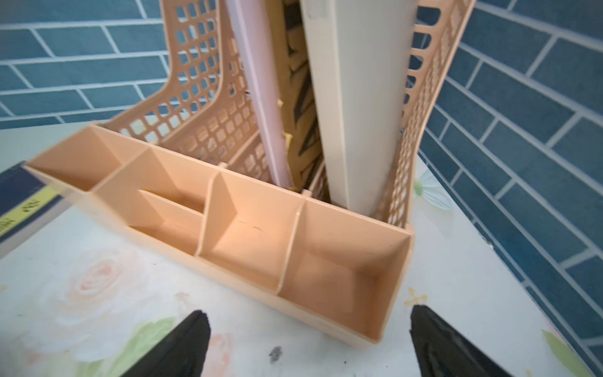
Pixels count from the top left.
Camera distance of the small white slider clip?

can't see any small white slider clip

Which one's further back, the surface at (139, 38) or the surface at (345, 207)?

the surface at (139, 38)

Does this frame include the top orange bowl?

no

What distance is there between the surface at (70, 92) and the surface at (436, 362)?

approx. 23.6 inches

